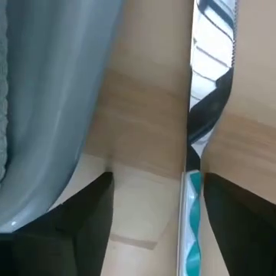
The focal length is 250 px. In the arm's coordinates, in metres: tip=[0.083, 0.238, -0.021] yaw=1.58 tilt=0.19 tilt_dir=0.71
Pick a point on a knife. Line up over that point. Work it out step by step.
Knife: pixel (197, 191)
Where the gripper would land: (159, 182)
Error right in the image ≈ 0.013 m
Error up in the image ≈ 0.003 m
Image right, in the arm's axes = (cos(yaw), sin(yaw)) = (cos(1.58), sin(1.58)) = (-0.009, 1.000)
Image up, in the arm's axes = (-sin(yaw), cos(yaw)) = (-1.000, -0.009)
Move = error right * image right + error up * image up = 0.013 * (-0.009, 1.000) + 0.003 * (-1.000, -0.009) = (-0.003, 0.013) m
Goal = tip + move = (0.083, 0.238) + (-0.003, 0.013) = (0.080, 0.251) m
Distance to move = sqrt((-0.003)^2 + 0.013^2) = 0.013 m
Lined up before the move (within 0.02 m)? 0.013 < 0.02, so yes
